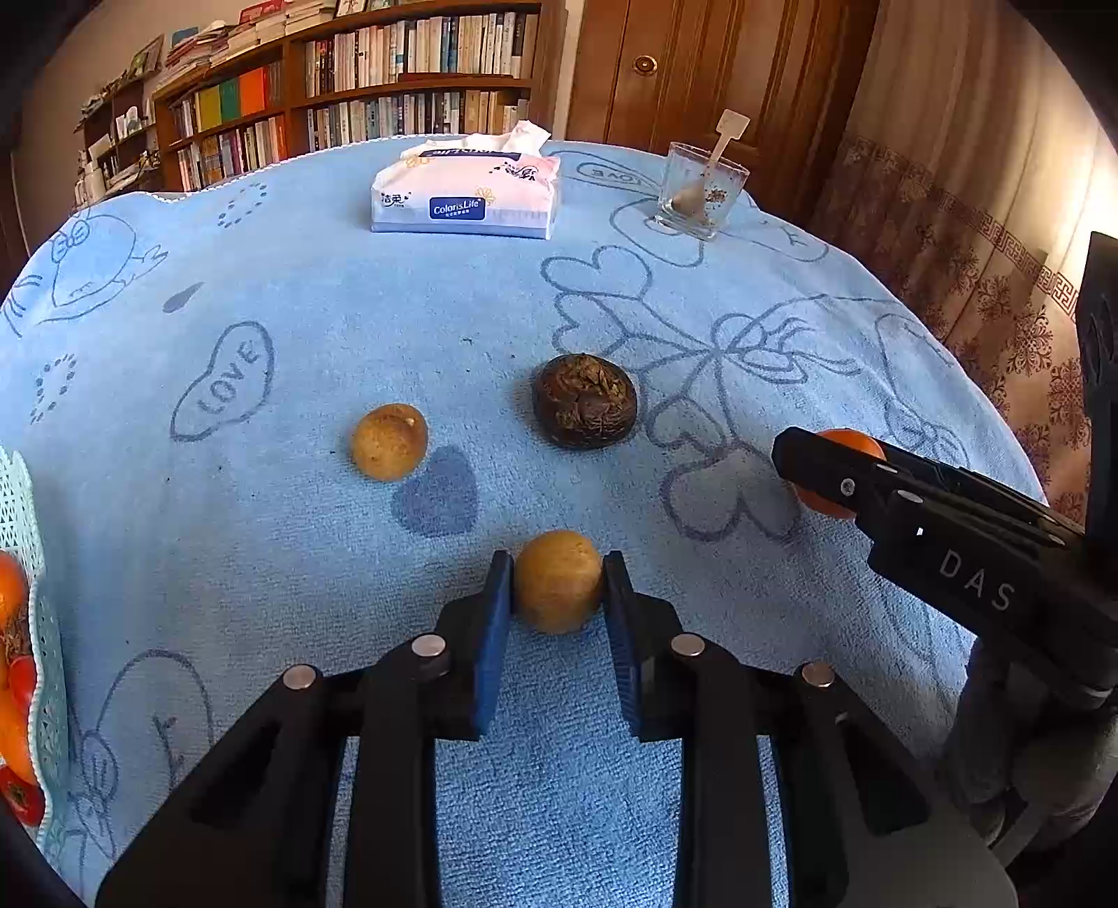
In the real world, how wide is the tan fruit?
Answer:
2.3 cm
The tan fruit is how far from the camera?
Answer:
10.8 cm
